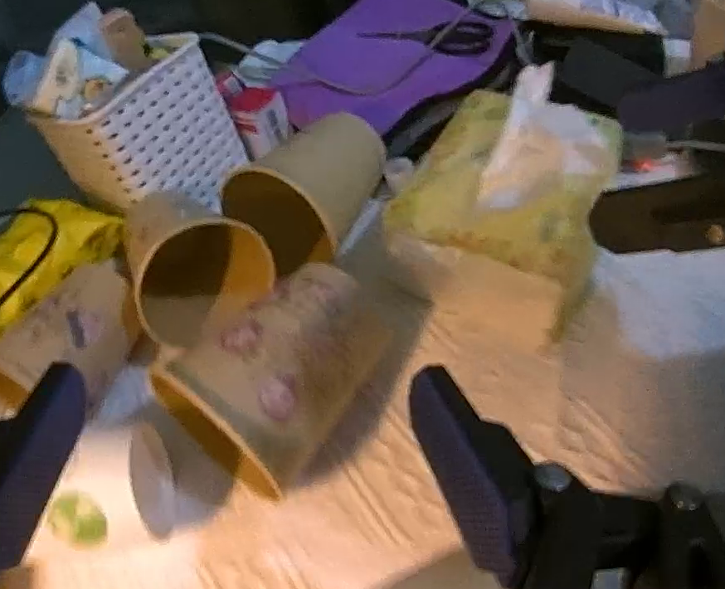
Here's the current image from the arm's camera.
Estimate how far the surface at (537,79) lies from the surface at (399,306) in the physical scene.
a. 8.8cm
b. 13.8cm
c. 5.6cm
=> b.
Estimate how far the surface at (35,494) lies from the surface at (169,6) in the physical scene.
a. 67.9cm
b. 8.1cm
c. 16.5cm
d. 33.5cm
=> a.
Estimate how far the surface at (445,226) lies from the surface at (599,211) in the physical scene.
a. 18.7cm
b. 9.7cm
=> b.
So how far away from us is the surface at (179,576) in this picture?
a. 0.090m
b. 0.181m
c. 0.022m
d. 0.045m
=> b.
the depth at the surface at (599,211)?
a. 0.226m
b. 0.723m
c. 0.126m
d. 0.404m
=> c.
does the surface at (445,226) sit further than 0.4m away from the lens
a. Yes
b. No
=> b.
